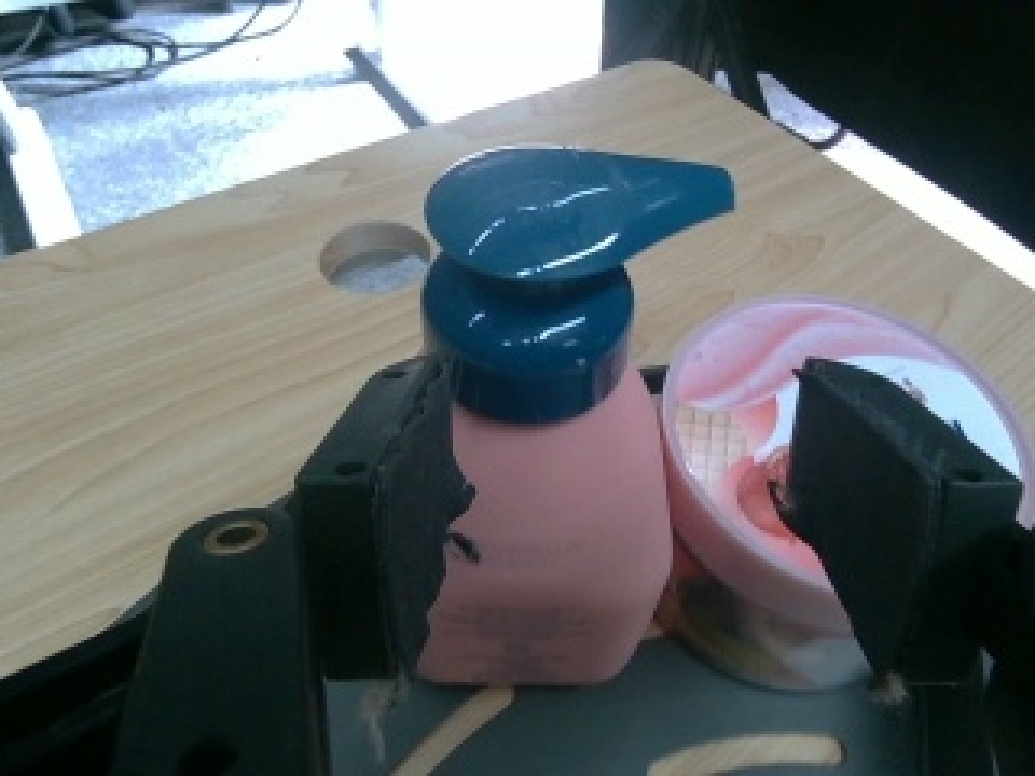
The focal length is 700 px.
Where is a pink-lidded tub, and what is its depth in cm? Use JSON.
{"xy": [751, 609], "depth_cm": 17.4}
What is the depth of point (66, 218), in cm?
119.8
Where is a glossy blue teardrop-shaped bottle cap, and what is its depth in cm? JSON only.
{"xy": [541, 215], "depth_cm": 11.3}
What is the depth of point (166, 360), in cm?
27.5
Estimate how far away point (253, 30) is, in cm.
170.7
